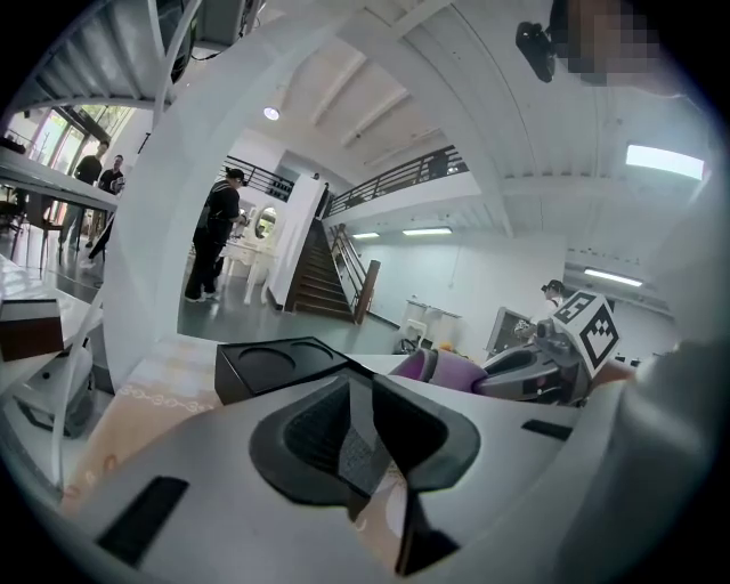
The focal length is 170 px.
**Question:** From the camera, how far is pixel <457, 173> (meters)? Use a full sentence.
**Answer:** From where the picture was taken, pixel <457, 173> is about 2.08 metres away.

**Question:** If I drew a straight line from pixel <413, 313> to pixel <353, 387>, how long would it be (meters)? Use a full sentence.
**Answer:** The real-world distance between pixel <413, 313> and pixel <353, 387> is approximately 3.19 metres.

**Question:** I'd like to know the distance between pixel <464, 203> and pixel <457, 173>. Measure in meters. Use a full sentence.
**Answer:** Taking depth into account, pixel <464, 203> and pixel <457, 173> are 0.47 metres apart.

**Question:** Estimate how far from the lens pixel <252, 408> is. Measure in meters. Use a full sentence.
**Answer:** Pixel <252, 408> appears at a camera distance of 0.06 metres.

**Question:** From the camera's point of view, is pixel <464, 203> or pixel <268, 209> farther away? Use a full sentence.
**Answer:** Seen from the camera, of pixel <268, 209> and pixel <464, 203> the further one is pixel <268, 209>.

